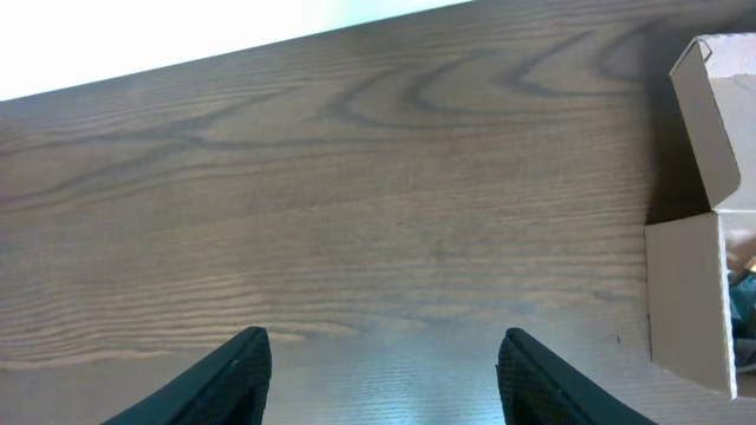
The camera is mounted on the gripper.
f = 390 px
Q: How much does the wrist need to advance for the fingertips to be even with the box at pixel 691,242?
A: The box at pixel 691,242 is 0.20 m ahead.
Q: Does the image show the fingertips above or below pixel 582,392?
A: In the image, the fingertips are above pixel 582,392.
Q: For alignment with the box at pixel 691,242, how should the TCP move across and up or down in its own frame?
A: It's 0.25 m right and 0.09 m down in the gripper's frame.
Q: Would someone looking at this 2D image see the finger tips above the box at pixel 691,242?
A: No.
